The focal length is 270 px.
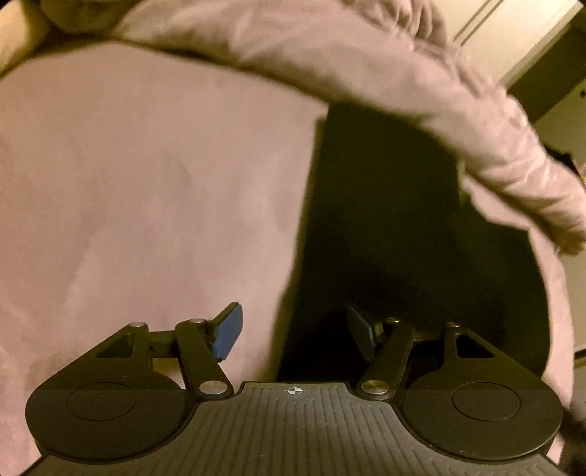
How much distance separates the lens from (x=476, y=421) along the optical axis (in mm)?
41

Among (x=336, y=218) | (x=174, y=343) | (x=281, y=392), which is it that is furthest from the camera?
(x=336, y=218)

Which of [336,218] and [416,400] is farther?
[336,218]

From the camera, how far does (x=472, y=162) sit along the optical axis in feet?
1.285

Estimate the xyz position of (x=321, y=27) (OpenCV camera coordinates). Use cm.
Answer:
(4.1, -31.2, 30.4)

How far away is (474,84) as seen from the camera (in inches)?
21.48

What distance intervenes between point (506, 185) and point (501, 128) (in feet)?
0.387

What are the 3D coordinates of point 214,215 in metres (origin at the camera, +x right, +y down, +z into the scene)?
(-0.066, -0.023, 0.222)

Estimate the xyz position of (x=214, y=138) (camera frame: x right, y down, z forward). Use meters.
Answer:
(-0.081, -0.106, 0.257)

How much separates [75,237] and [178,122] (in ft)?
0.514

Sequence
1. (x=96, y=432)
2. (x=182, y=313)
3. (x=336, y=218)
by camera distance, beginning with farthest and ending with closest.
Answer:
(x=336, y=218)
(x=182, y=313)
(x=96, y=432)

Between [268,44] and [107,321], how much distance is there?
35.9cm

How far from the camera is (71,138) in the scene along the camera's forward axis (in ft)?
0.638

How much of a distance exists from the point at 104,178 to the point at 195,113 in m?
0.124

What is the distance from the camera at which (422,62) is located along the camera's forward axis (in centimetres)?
34.9

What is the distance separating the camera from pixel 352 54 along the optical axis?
1.016 ft

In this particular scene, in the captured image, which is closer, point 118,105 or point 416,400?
point 416,400

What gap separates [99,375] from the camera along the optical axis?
55 mm

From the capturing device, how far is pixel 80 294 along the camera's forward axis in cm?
15.3

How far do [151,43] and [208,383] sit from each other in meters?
0.425

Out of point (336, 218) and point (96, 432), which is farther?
point (336, 218)

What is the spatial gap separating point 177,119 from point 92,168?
0.342ft

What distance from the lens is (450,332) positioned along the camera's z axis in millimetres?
85
